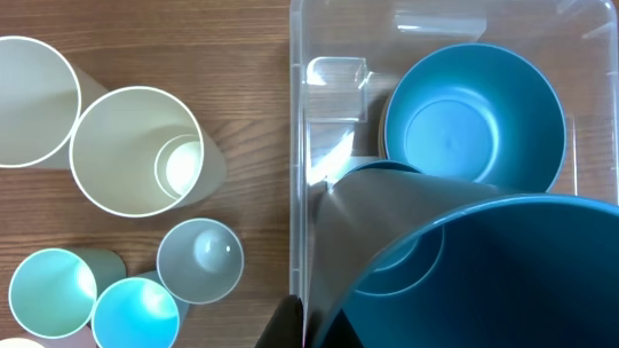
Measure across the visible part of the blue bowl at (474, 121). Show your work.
Actual span ≈ 16.5 cm
Edges: (390, 97), (565, 128)
Apparent span = √((565 - 390)² + (128 - 97)²) = 178 px
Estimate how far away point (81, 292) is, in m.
0.39
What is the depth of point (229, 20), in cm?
42.9
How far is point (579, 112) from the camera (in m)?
0.34
